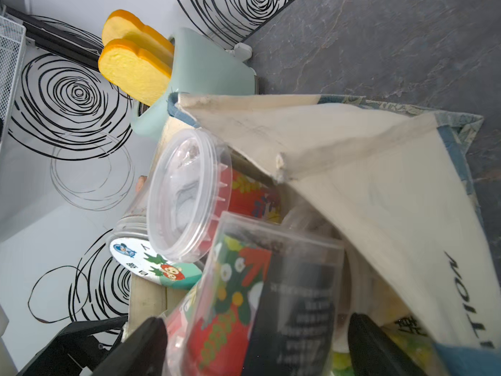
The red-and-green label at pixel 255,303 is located 2.3 cm from the end effector's fingertips.
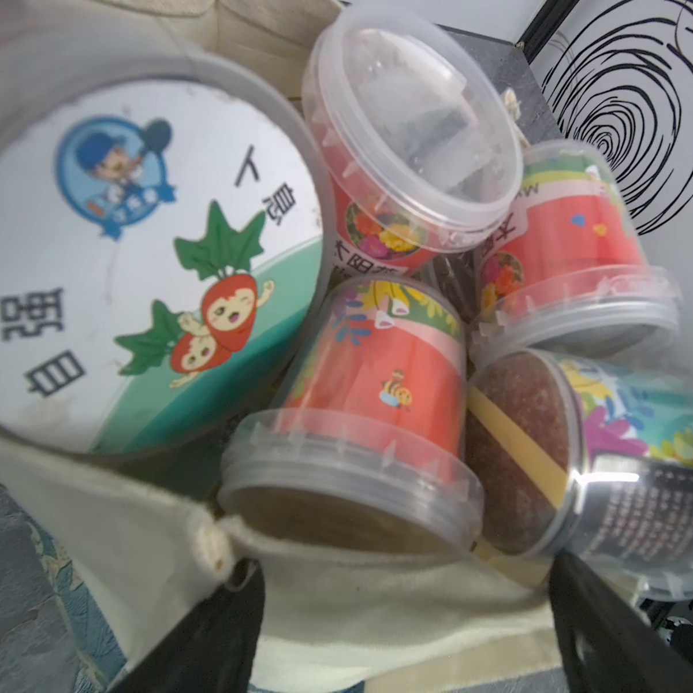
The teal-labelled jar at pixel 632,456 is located 6.1 cm from the end effector's fingertips.
